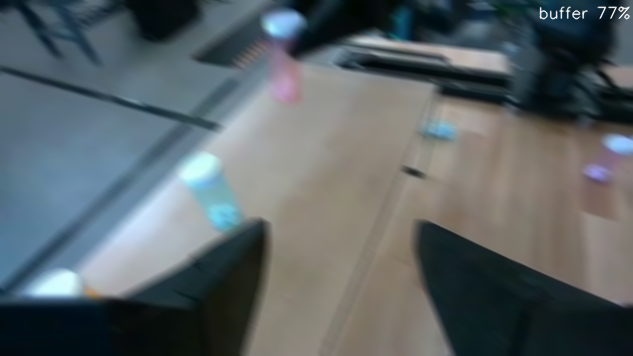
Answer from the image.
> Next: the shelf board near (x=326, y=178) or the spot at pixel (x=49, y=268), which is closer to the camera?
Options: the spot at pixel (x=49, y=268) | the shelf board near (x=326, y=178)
the shelf board near (x=326, y=178)
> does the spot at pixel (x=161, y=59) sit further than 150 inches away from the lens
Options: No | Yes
No
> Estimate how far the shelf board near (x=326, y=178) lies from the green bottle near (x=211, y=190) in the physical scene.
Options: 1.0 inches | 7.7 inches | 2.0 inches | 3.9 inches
3.9 inches
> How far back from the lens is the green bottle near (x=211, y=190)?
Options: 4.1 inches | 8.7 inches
8.7 inches
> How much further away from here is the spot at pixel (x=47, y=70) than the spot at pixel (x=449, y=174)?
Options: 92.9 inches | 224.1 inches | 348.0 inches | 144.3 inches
92.9 inches
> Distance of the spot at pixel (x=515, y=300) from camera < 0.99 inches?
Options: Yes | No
No
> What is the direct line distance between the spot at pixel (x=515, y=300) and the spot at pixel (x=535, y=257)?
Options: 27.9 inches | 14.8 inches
14.8 inches
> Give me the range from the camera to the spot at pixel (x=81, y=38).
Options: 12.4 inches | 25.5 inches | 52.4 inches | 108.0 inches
108.0 inches
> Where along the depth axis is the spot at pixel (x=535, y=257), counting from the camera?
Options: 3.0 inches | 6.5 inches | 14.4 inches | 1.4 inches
14.4 inches
